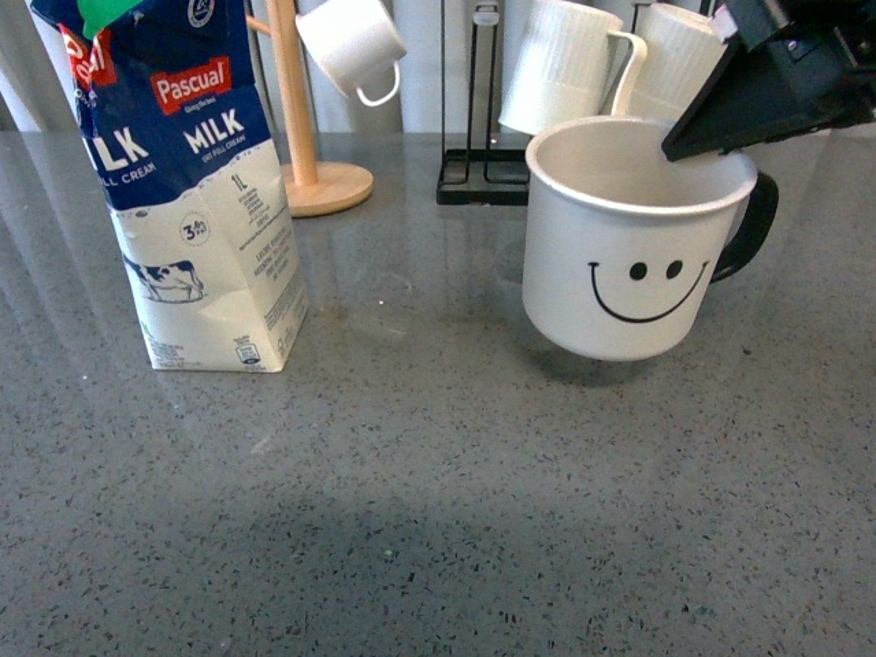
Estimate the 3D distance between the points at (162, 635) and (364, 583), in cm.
7.0
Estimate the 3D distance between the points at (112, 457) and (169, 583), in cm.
8.1
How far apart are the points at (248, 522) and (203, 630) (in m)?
0.043
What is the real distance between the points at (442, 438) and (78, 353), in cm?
22.6
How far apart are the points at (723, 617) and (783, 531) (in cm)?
5.1
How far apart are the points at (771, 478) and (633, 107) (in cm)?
30.3
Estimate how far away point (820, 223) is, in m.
0.463
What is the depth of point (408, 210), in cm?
50.7
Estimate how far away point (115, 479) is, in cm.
23.9
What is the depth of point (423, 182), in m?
0.562
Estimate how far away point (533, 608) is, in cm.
19.1
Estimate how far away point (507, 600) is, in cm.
19.3
